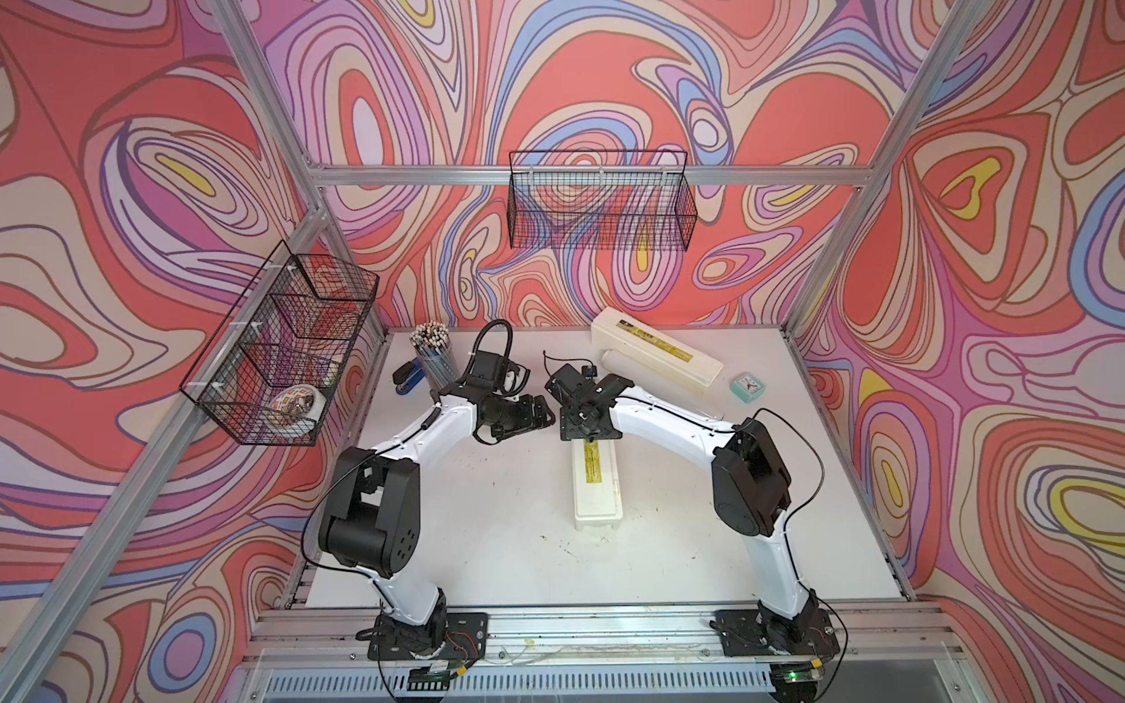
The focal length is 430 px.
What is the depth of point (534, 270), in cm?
111.9
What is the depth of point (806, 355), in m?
1.205
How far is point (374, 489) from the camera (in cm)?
51.5
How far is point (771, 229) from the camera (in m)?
1.044
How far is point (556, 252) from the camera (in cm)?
108.4
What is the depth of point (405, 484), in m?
0.470
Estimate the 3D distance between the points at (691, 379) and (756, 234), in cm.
38.9
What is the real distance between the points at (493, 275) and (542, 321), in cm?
20.5
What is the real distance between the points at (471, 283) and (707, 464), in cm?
82.4
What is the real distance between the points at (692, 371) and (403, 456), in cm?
72.6
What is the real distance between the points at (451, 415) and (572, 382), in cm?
21.7
